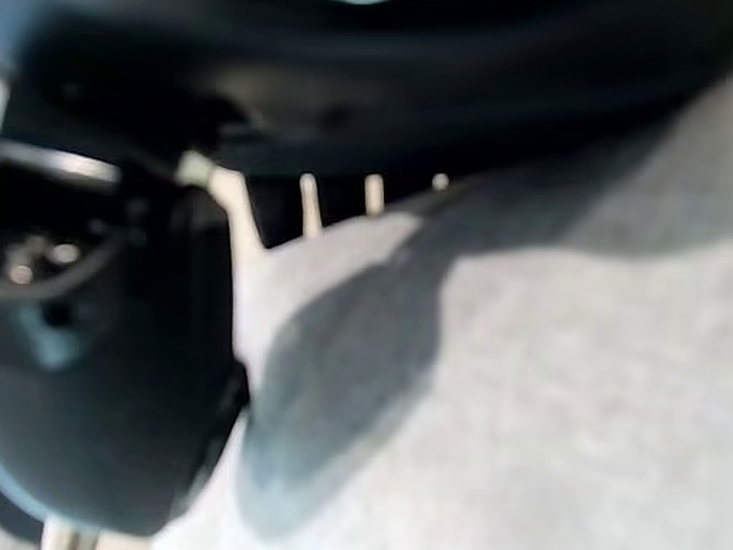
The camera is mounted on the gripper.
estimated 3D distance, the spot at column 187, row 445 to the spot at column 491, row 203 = 7.0 cm
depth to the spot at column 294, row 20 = 4.7 cm
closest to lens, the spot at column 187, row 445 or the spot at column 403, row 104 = The spot at column 403, row 104
